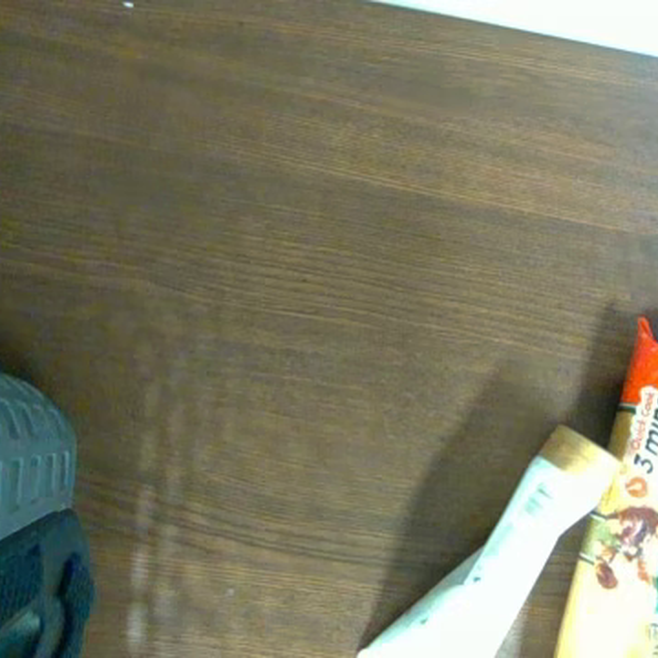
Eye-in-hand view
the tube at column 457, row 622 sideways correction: 5.0 cm to the right
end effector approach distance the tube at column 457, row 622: 20.0 cm
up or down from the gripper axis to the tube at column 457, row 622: down
